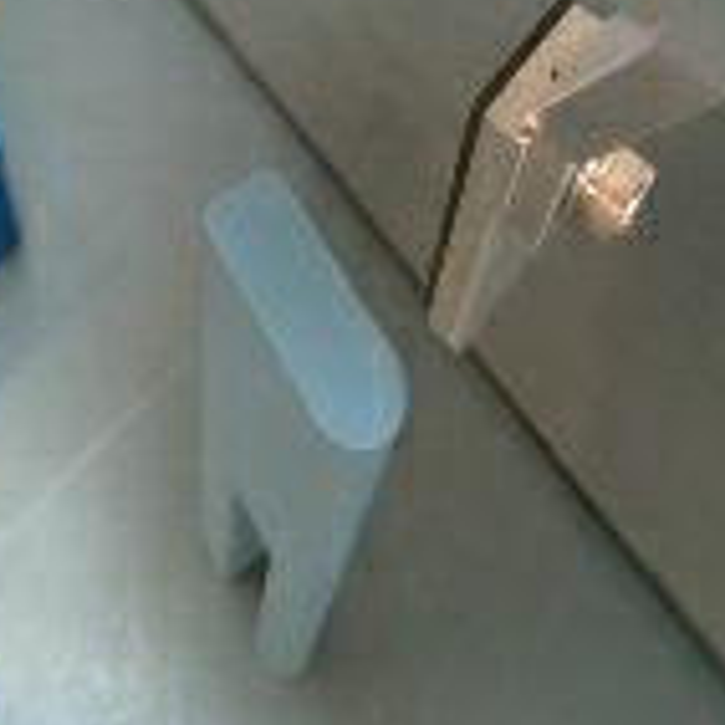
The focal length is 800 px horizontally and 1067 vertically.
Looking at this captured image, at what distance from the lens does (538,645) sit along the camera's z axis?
30.3 cm

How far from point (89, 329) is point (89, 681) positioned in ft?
0.338

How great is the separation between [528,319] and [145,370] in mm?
151

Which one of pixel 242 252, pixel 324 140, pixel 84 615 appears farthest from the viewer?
pixel 324 140

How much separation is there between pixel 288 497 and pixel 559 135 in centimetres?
10.4

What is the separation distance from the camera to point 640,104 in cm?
9.4

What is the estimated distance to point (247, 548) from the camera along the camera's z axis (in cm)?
28.1

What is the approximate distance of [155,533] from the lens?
11.42 inches

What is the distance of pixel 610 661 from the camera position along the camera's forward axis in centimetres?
30.6

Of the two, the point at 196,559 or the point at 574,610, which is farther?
the point at 574,610

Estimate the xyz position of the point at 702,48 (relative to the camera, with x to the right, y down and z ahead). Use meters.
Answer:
(0.035, -0.025, 0.087)

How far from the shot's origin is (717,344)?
0.295 meters

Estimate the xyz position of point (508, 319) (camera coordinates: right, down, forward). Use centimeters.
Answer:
(5.6, -1.4, 32.5)

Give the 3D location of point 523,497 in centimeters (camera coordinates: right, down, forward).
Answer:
(6.0, 3.8, 32.2)

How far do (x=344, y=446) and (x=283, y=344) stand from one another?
1.9cm

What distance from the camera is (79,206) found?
332 mm

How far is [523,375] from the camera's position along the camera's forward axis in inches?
12.81

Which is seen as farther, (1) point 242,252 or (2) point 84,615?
(2) point 84,615

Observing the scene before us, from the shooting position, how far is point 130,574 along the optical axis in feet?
0.929

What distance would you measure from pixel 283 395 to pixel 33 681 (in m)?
0.159

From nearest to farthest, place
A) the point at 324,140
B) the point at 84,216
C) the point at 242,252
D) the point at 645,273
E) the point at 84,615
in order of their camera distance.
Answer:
1. the point at 242,252
2. the point at 84,615
3. the point at 645,273
4. the point at 84,216
5. the point at 324,140

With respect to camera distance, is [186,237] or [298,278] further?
[186,237]

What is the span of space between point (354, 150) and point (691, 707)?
0.200m
